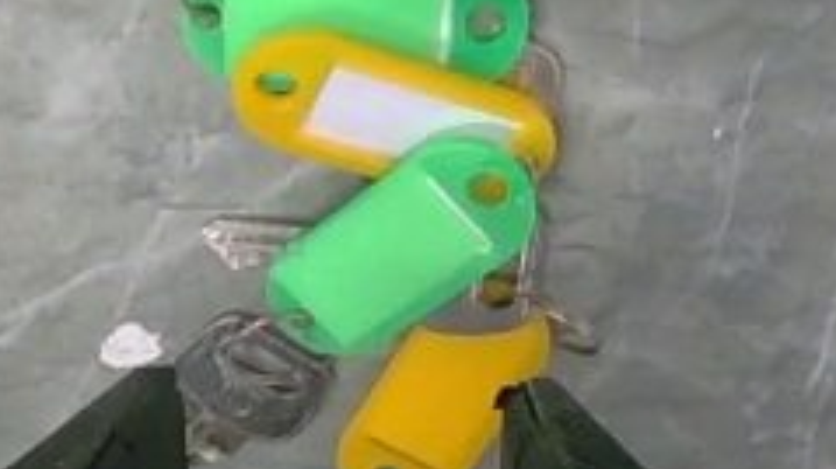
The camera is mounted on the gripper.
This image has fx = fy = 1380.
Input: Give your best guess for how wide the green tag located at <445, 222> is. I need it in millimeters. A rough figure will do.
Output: 22
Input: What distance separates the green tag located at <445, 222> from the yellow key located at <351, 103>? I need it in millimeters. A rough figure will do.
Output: 24
